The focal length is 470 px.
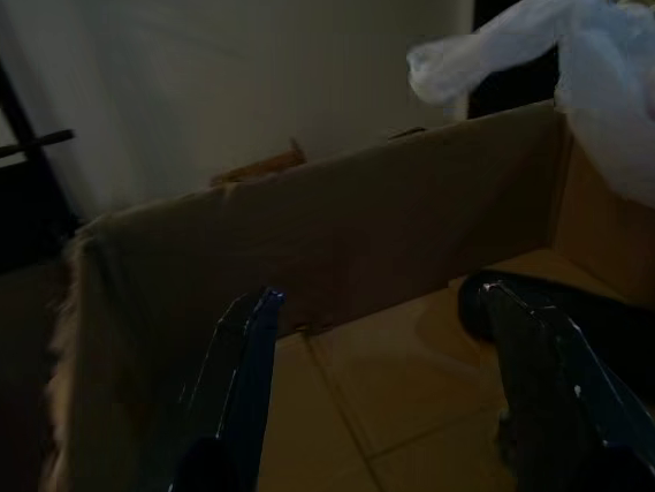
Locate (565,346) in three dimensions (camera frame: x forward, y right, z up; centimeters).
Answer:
(7.8, 4.0, -1.7)

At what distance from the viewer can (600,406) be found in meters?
0.068

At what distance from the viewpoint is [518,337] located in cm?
9.1

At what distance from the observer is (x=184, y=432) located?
0.217ft

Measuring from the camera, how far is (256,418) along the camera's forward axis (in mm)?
81

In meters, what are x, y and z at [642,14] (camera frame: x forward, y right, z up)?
(0.264, 0.184, 0.135)

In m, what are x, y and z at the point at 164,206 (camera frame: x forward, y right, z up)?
(0.355, -0.123, 0.030)

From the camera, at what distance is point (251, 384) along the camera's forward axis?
0.080m

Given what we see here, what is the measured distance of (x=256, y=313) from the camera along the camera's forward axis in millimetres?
90

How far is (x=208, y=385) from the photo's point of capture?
0.073 metres

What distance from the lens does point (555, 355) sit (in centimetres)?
7.7

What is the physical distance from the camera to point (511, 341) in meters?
0.094
